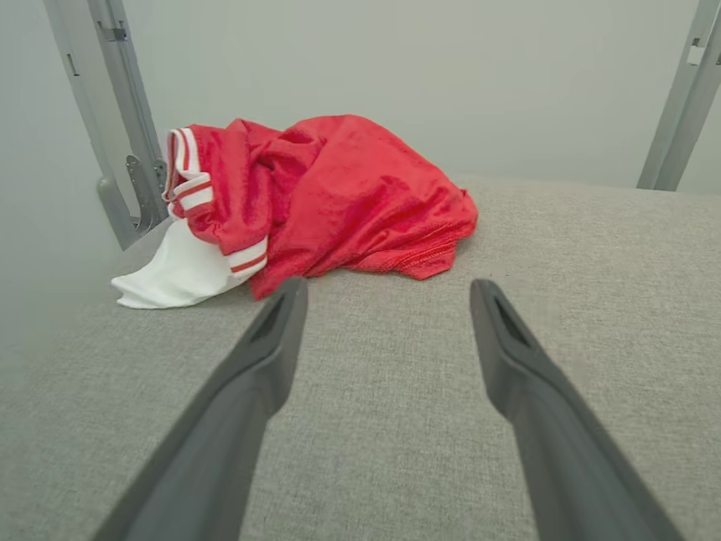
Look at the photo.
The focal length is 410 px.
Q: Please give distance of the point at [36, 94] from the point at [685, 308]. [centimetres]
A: roughly 86.3 centimeters
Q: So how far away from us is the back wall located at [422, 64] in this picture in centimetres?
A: roughly 69.2 centimeters
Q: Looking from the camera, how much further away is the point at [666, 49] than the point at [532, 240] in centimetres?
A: roughly 27.0 centimeters
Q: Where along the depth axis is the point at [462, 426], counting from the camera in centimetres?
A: roughly 20.5 centimeters
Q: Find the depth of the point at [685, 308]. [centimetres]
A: roughly 26.2 centimeters
